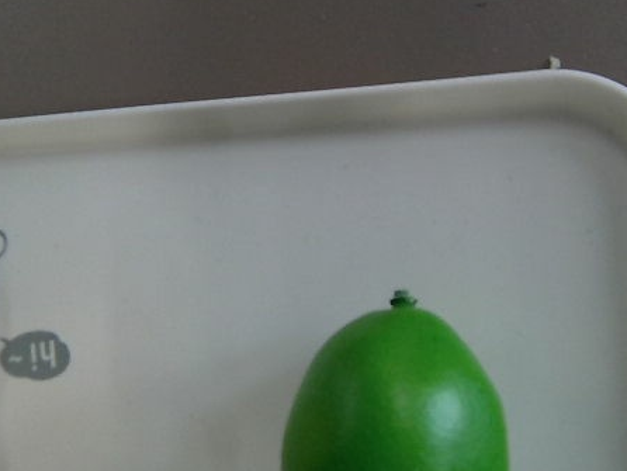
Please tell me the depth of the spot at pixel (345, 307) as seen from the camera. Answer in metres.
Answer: 0.206
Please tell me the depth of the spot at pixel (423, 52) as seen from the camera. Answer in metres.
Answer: 0.206
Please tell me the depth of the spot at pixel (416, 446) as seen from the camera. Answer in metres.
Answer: 0.141
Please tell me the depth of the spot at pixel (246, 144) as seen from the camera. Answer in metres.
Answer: 0.222
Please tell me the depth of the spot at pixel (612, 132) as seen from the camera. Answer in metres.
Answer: 0.178
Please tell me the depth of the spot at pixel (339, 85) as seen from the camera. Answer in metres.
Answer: 0.215
